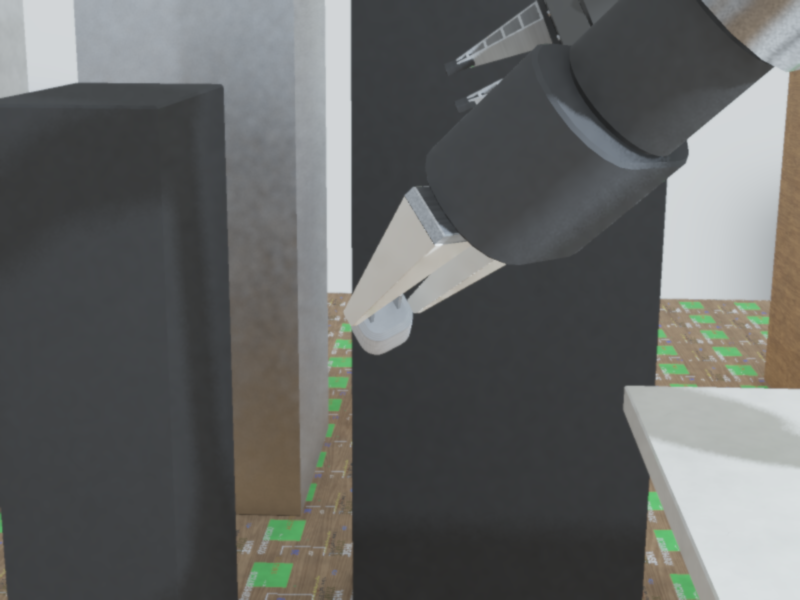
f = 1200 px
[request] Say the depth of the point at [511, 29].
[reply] 1010 millimetres
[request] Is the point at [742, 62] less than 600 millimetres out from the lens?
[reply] Yes
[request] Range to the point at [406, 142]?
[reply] 2089 millimetres
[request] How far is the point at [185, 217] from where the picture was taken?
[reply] 1706 millimetres
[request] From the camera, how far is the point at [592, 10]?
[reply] 947 millimetres
